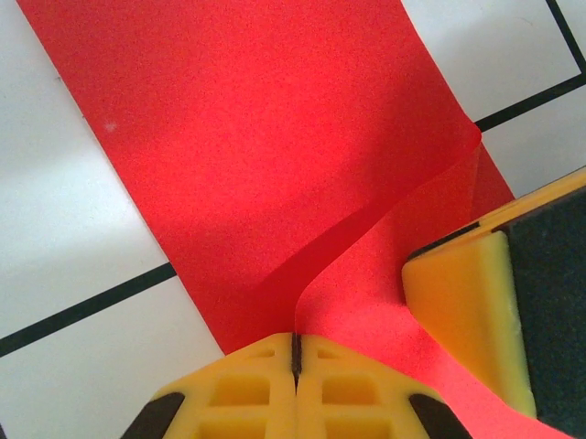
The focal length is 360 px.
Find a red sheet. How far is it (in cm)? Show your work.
Position in the image: (265, 130)
Endpoints: (179, 275), (460, 108)
Apparent span = sqrt((460 - 179)^2 + (275 - 108)^2) = 327 px
True span ≈ 9.8 cm
Depth = focal length * true span / apparent span = 360 * 9.8 / 327 = 10.8 cm
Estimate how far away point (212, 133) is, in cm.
9.9
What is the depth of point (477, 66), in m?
0.116
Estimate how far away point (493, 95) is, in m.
0.116
